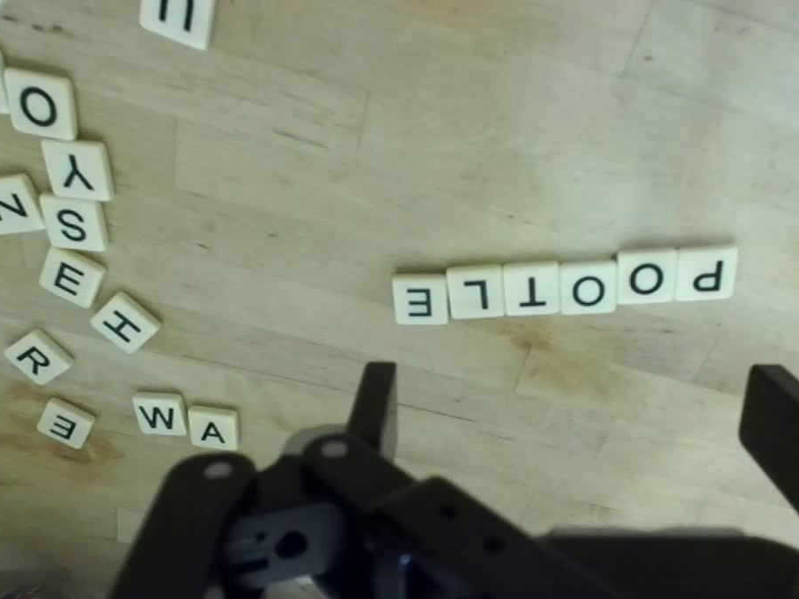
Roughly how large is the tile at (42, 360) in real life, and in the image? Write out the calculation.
Physical size ≈ 1.9 cm
Edge pixels: (19, 340), (59, 375)
Apparent size = sqrt((59 - 19)^2 + (375 - 340)^2) = 53 px
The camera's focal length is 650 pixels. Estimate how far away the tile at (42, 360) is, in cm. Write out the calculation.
Distance = focal length * physical size / apparent size = 650 * 1.9 / 53 = 23.3 cm
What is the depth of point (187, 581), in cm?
8.3
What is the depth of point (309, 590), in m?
0.313
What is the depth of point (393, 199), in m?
0.206
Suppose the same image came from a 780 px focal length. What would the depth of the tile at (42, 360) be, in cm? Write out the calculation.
Distance = focal length * physical size / apparent size = 780 * 1.9 / 53 = 28.0 cm
